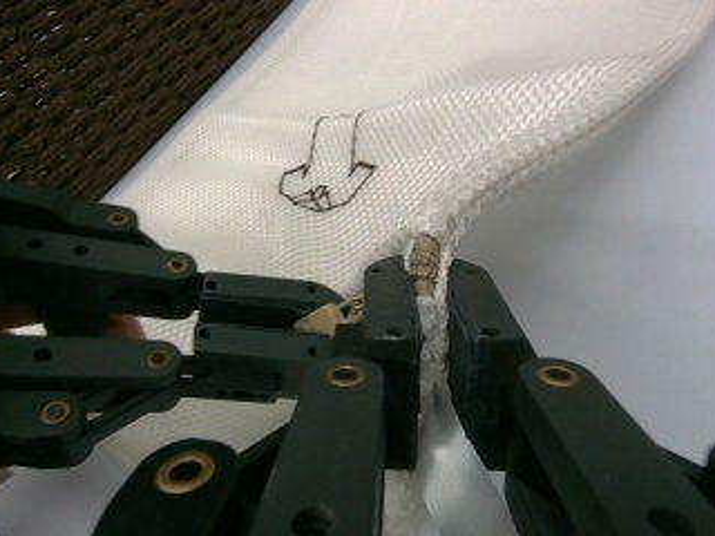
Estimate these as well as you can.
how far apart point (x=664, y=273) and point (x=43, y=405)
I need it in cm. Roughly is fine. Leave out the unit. 18
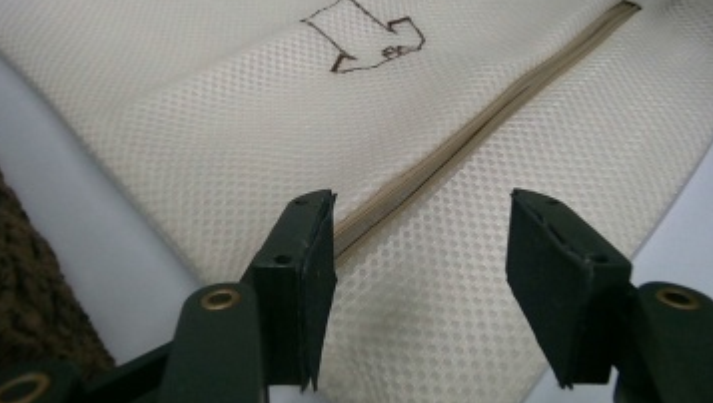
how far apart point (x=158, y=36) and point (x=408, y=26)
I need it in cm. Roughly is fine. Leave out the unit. 13
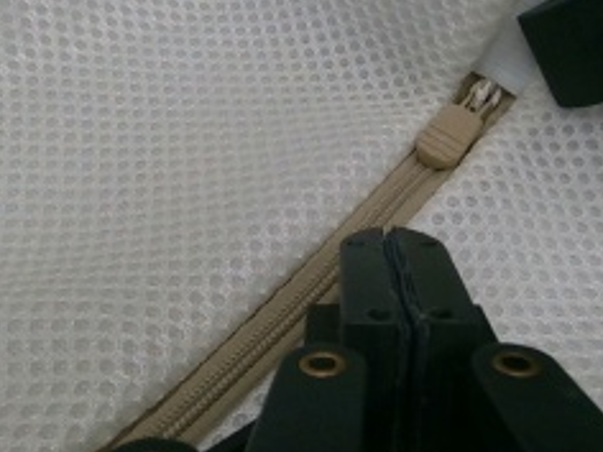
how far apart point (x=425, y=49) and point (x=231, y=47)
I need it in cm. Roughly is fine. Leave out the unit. 5
